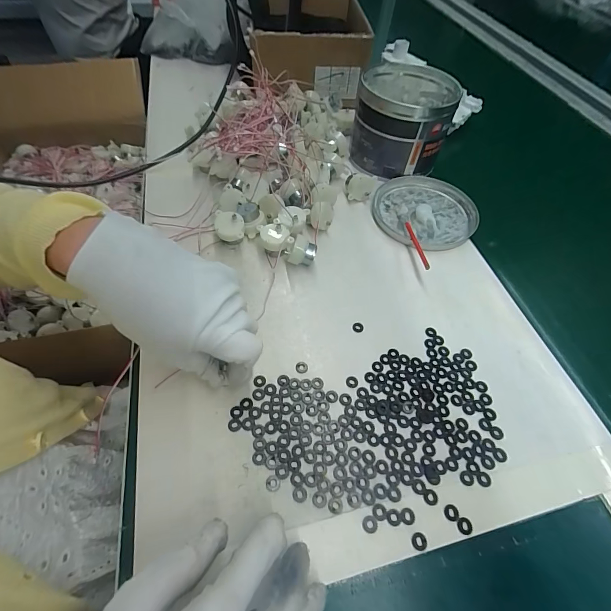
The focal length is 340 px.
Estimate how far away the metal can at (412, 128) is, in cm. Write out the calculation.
Opposite edges: (389, 62), (389, 179)
Real size ≈ 16.4 cm
Size in the image = 179 - 62 = 117 px
Depth = focal length × real size / size in the image = 340 × 16.4 / 117 = 47.7 cm
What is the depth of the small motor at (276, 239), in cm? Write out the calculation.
Opposite edges: (259, 237), (289, 237)
Real size ≈ 3.4 cm
Size in the image = 289 - 259 = 30 px
Depth = focal length × real size / size in the image = 340 × 3.4 / 30 = 38.5 cm
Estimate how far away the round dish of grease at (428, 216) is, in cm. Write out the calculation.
Opposite edges: (372, 197), (478, 227)
Real size ≈ 14.3 cm
Size in the image = √((478 - 372)² + (227 - 197)²) = 110 px
Depth = focal length × real size / size in the image = 340 × 14.3 / 110 = 44.2 cm
